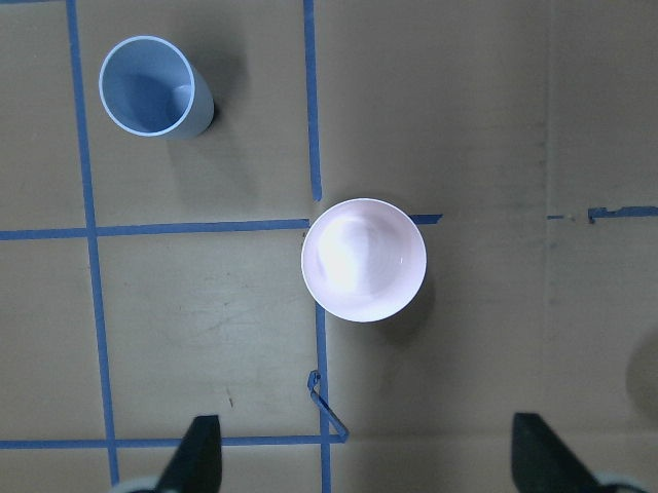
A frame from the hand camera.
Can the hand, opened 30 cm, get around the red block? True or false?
No red block visible
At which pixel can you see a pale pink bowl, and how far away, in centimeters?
x=363, y=261, 49.6 cm
